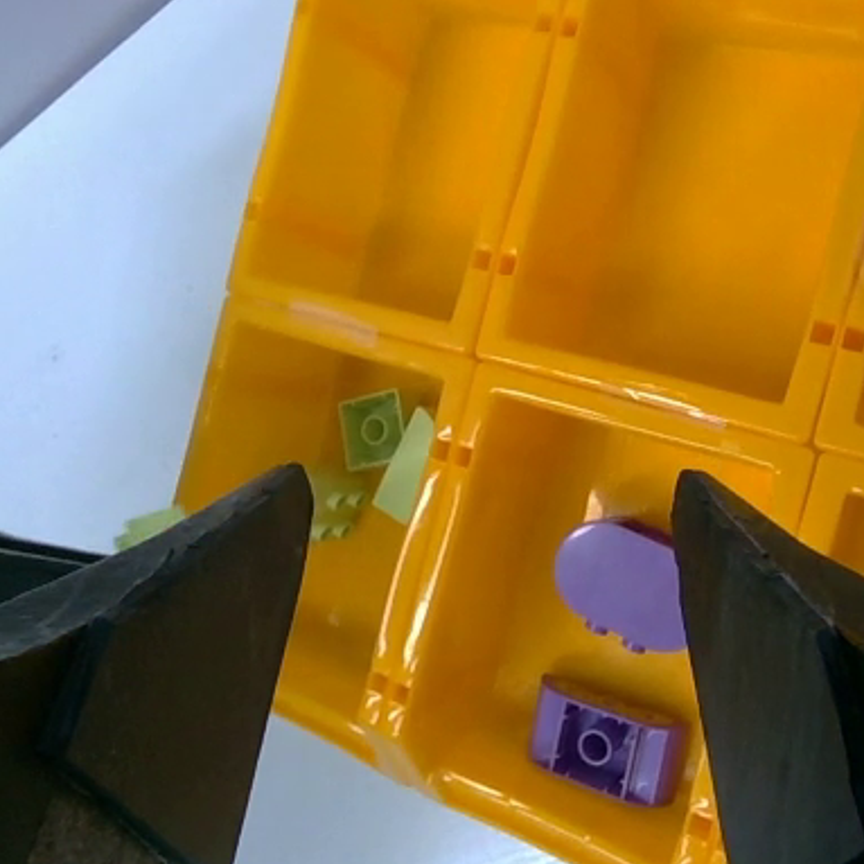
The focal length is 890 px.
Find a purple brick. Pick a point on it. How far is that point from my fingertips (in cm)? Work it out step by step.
Where the fingertips would meet: pixel (487, 489), depth ≈ 14.9 cm
Purple brick: pixel (623, 750), depth ≈ 33.7 cm
Ahead = object depth − fingertip depth = 33.7 − 14.9 = 18.8 cm
Right of the fingertips ≈ 4.5 cm
Down from the fingertips ≈ 12.3 cm
Distance = √(ahead² + right² + down²) = √(18.8² + 4.5² + 12.3²) = 22.9 cm
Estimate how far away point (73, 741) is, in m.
0.07
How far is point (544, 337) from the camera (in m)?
0.34
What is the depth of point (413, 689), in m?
0.31
